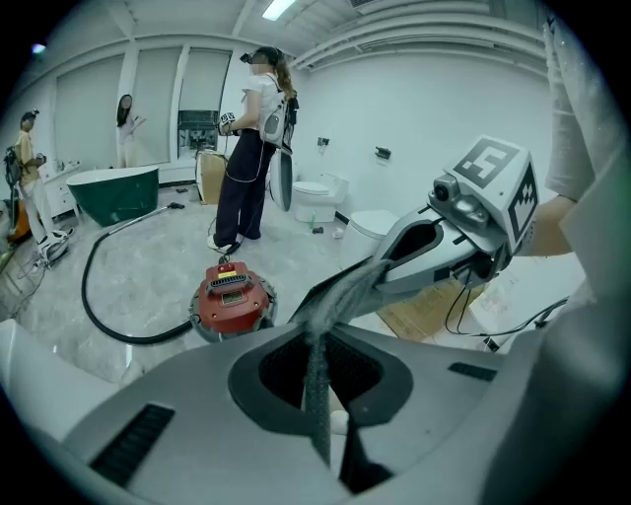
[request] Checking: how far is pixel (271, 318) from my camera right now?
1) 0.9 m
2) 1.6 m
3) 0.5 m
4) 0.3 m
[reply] 3)
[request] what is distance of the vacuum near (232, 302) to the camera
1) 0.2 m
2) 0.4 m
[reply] 2)
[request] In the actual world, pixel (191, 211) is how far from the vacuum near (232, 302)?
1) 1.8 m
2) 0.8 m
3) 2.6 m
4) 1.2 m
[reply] 1)
